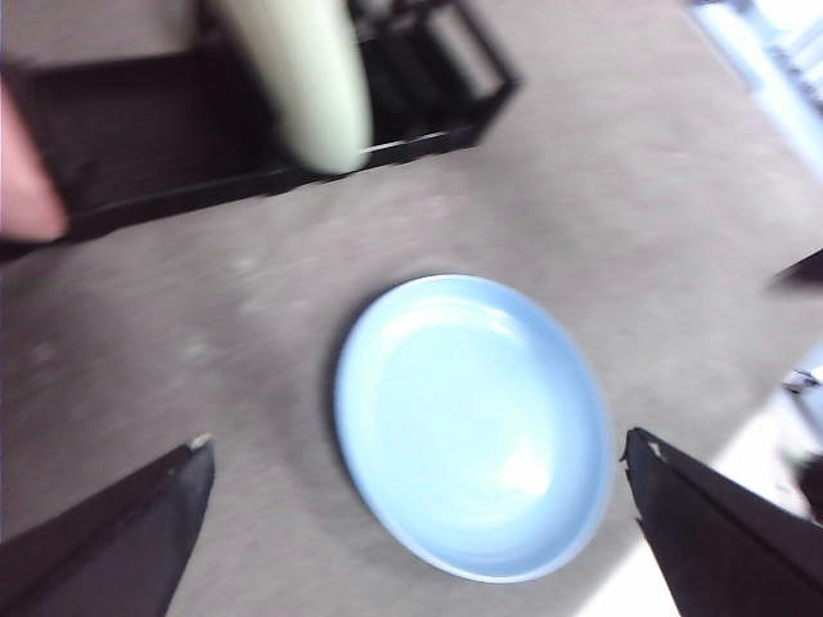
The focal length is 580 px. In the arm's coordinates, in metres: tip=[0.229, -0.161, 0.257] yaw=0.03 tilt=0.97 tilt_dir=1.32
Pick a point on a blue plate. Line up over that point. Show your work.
Blue plate: pixel (476, 431)
Spot straight below the gripper: (253, 587)
Error right in the image ~ 0.132 m
Error up in the image ~ 0.100 m
Image right, in the arm's axes = (cos(yaw), sin(yaw)) = (cos(0.03), sin(0.03)) = (1.000, 0.030)
Image up, in the arm's axes = (-sin(yaw), cos(yaw)) = (-0.030, 1.000)
Move = error right * image right + error up * image up = 0.132 * (1.000, 0.030) + 0.100 * (-0.030, 1.000) = (0.129, 0.104) m
New position = tip + move = (0.229, -0.161) + (0.129, 0.104) = (0.358, -0.057) m
Length of the move = sqrt(0.129**2 + 0.104**2) = 0.166 m
Lined up already (within 0.02 m)? 0.166 >= 0.02, so no
